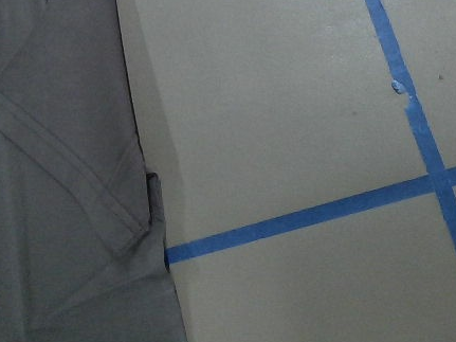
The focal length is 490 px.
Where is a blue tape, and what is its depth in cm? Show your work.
Position in the image: (416, 187)
Edge pixels: (168, 255), (430, 183)
Apparent span = √((430 − 168)² + (255 − 183)²) = 272 px
Actual span ≈ 16.0 cm
Distance = focal length × actual span ÷ apparent span = 490 × 16.0 ÷ 272 = 28.8 cm
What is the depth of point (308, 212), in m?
0.286
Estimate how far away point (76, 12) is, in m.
0.356
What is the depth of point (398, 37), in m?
0.300
